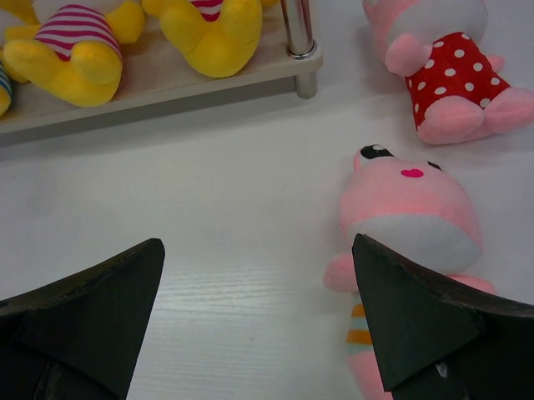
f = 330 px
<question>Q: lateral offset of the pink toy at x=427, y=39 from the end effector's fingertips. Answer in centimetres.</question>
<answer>15 to the right</answer>
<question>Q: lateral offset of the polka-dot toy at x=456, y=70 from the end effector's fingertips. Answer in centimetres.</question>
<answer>17 to the right</answer>
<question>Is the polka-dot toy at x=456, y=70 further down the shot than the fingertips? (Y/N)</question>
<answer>N.</answer>
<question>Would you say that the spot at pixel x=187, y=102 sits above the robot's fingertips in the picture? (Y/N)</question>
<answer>Y.</answer>
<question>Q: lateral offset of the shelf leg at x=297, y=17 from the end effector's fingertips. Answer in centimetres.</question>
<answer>3 to the right</answer>
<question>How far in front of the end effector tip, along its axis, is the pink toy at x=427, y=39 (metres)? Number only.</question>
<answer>0.22</answer>
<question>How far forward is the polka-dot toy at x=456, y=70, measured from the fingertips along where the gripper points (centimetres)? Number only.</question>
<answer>19</answer>
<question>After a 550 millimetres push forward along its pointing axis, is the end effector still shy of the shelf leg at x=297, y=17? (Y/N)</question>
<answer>N.</answer>
